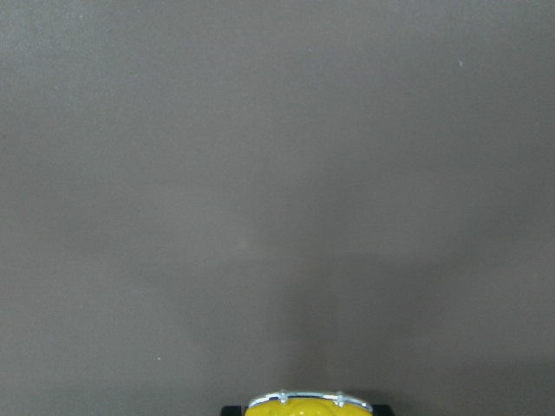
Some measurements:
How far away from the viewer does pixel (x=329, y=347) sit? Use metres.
0.190 metres

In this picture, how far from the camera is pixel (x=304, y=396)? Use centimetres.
16.8 centimetres

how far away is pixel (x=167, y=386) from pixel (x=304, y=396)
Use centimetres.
6.9 centimetres

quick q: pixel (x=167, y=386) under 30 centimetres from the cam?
yes

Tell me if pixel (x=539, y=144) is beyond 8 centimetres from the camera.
yes

